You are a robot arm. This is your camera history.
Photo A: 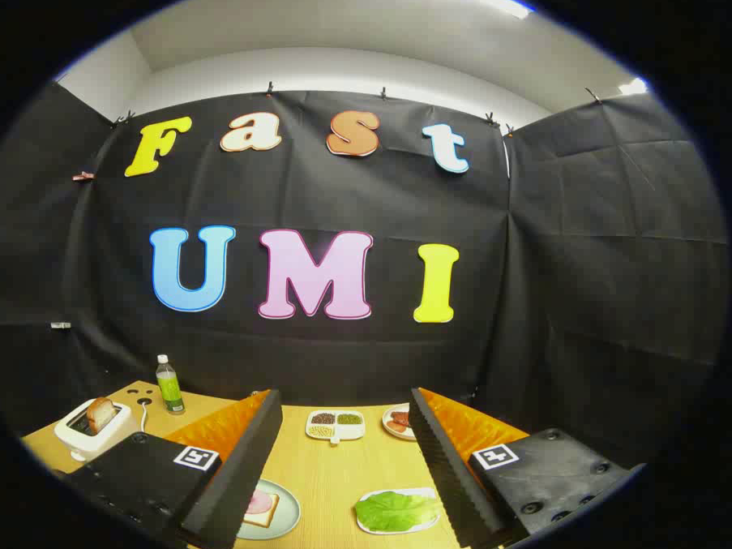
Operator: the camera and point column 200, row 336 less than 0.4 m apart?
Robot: no
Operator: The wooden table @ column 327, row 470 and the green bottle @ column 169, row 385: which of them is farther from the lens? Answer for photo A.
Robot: the green bottle
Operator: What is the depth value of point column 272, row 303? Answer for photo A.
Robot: 0.79 m
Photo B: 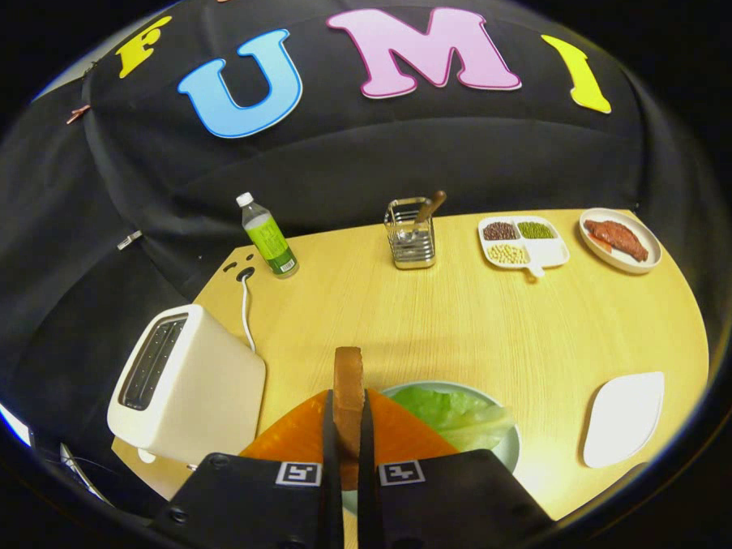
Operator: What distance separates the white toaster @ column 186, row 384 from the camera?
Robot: 0.19 m
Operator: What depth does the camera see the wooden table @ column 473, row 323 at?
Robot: 0.34 m
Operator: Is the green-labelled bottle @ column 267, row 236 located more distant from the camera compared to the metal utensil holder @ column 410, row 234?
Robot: yes
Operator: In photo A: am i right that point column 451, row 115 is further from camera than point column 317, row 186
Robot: yes
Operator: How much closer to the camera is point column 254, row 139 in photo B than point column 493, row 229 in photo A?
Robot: 0.42 m
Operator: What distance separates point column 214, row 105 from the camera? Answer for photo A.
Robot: 0.79 m
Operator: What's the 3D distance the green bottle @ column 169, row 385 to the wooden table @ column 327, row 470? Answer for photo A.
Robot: 0.51 m
